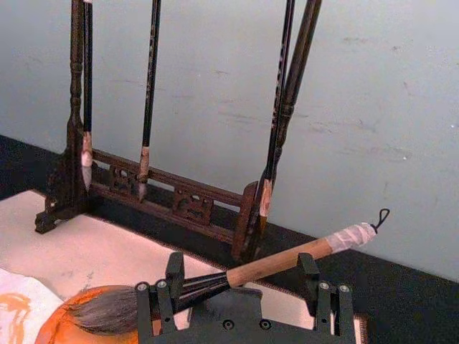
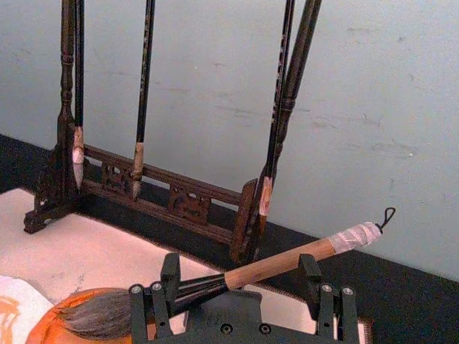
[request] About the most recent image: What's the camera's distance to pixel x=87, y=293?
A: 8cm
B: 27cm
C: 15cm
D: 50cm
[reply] B: 27cm
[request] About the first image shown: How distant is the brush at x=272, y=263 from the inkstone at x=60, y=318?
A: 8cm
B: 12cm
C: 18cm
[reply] C: 18cm
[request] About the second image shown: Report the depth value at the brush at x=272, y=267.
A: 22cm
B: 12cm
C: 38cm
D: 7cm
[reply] A: 22cm
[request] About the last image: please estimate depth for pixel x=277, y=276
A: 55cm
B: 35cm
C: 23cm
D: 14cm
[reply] B: 35cm
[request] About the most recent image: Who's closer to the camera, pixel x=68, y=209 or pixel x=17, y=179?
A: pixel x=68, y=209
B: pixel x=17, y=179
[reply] A: pixel x=68, y=209
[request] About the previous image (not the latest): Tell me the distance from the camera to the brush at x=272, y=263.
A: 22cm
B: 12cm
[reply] A: 22cm
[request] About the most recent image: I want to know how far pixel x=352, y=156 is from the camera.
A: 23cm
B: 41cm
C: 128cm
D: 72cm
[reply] B: 41cm
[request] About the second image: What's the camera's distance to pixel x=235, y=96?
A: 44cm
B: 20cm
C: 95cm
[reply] A: 44cm
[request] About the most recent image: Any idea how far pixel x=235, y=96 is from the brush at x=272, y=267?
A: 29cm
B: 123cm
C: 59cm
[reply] A: 29cm
